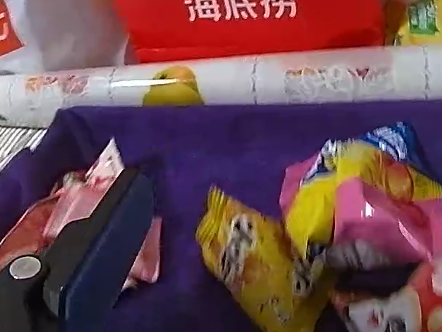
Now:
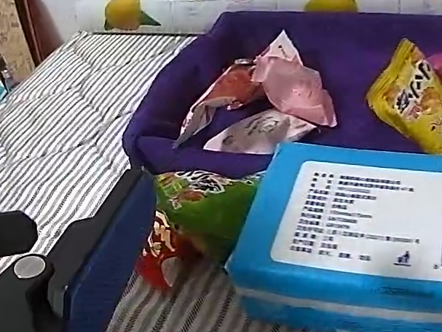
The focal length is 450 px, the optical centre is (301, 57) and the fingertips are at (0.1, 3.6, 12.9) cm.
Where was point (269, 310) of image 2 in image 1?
out of view
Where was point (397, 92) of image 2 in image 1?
[220, 248]
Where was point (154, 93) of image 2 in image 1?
out of view
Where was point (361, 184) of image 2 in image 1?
out of view
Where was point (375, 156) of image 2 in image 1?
out of view
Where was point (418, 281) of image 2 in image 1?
out of view
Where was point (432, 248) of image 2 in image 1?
out of view
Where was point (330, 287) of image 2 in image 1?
out of view
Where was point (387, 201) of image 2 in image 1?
out of view
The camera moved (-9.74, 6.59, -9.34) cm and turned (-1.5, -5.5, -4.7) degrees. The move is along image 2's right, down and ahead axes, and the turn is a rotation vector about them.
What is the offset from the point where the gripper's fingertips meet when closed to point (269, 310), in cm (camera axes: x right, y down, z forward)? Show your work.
In image 1: out of view, so can't triangulate
Estimated depth ≈ 20.1 cm
Right of the camera ≈ -1.6 cm
Down from the camera ≈ 12.7 cm
Offset = (right, down, depth) - fingertips = (-1.6, 12.7, 20.1) - (0.1, 3.6, 12.9) = (-1.7, 9.1, 7.2) cm
Between the fingers? no
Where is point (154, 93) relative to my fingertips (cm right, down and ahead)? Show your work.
In image 1: out of view, so can't triangulate
Estimated depth ≈ 33.7 cm
Right of the camera ≈ -11.5 cm
Down from the camera ≈ 2.8 cm
Offset = (right, down, depth) - fingertips = (-11.5, 2.8, 33.7) - (0.1, 3.6, 12.9) = (-11.6, -0.8, 20.8) cm
Between the fingers? no
